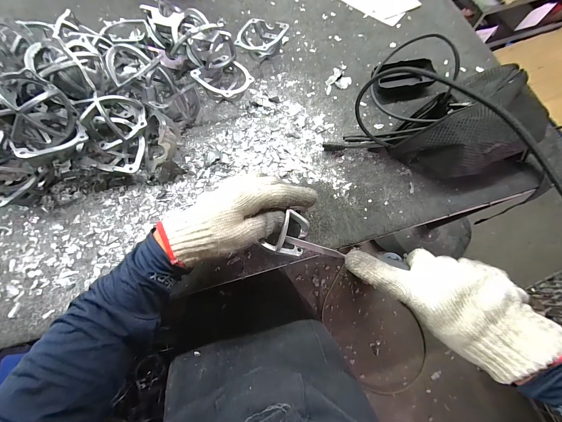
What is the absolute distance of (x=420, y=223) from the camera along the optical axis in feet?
1.18

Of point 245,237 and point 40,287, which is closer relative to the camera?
point 245,237

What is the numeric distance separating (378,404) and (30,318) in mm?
1125

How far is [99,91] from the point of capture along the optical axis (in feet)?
1.14

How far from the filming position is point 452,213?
362 millimetres

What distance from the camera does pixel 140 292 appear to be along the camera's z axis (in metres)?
0.24

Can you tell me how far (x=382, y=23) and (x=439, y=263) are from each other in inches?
19.80

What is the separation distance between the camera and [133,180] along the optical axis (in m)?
0.38

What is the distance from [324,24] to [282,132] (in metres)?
0.28

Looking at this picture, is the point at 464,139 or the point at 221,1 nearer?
the point at 464,139

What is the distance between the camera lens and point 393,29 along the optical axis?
49.1 centimetres

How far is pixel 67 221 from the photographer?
0.36 m

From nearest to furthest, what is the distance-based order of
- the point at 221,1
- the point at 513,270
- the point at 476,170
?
the point at 476,170
the point at 221,1
the point at 513,270

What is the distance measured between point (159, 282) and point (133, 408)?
78.7 cm

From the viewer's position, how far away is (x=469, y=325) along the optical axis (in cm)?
23.3

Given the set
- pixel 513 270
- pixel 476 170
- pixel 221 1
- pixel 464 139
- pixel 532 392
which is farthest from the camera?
pixel 513 270

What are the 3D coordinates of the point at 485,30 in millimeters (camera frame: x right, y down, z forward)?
(927, -817, 1080)

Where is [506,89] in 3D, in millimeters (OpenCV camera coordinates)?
(318, -170, 335)

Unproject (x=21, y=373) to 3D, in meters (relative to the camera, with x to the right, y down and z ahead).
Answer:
(-0.222, 0.139, 0.204)

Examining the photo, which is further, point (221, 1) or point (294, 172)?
point (221, 1)

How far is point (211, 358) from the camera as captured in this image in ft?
1.35

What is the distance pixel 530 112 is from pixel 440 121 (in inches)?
6.23

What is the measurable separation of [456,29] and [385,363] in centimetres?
111.4
